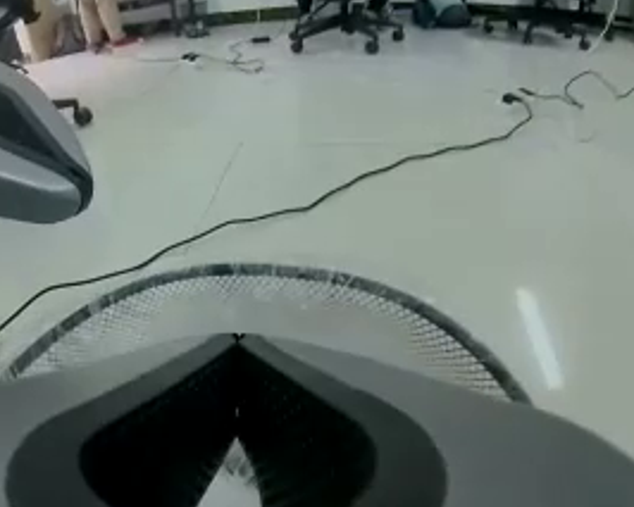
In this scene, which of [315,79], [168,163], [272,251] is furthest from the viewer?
[315,79]

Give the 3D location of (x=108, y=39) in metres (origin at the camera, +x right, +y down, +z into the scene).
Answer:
(-1.720, -1.757, 2.311)

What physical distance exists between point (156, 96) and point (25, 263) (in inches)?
38.39

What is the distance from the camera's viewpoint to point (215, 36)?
2267 mm

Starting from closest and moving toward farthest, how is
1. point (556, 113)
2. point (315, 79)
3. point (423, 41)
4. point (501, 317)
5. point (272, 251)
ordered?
point (501, 317) → point (272, 251) → point (556, 113) → point (315, 79) → point (423, 41)

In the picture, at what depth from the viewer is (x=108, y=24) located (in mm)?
2187

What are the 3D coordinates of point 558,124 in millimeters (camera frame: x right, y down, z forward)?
(723, -336, 946)

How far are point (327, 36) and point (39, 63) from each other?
256.0cm

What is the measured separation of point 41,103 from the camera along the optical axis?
0.475 feet

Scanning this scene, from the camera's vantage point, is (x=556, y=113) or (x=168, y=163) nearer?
(x=168, y=163)

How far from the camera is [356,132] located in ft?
3.060

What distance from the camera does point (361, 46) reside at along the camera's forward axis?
5.710 feet

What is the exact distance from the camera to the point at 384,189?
0.729 m

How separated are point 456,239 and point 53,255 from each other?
728 millimetres

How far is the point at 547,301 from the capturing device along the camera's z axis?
0.512 m

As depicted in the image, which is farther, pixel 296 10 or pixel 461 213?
pixel 296 10

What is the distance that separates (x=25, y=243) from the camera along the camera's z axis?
0.589 metres

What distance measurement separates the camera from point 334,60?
152.3 cm

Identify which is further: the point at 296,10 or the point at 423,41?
the point at 296,10

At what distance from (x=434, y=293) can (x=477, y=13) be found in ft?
9.830

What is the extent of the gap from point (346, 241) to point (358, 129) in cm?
45.1

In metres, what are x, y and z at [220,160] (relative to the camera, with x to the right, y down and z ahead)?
(-0.233, -0.223, 0.831)

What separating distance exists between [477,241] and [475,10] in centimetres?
285.4
